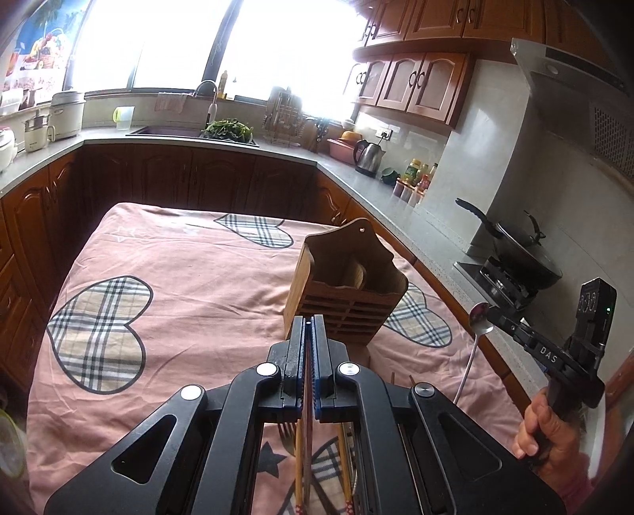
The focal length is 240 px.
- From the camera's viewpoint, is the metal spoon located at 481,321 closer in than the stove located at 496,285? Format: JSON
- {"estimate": true}
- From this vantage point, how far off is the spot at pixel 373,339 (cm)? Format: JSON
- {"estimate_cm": 40.0}
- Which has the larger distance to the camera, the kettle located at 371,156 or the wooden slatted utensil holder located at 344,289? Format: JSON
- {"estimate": "kettle"}
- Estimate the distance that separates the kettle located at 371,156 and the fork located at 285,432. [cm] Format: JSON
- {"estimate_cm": 158.8}
